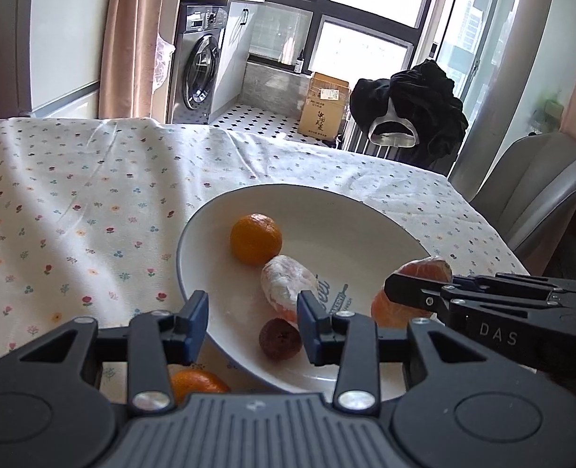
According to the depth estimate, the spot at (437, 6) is one hundred ninety-eight centimetres from the camera.
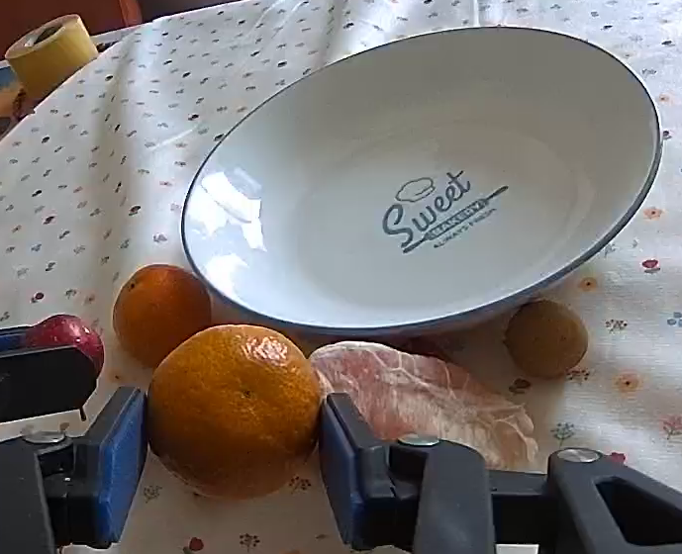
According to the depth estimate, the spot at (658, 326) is twenty-five centimetres from the camera.
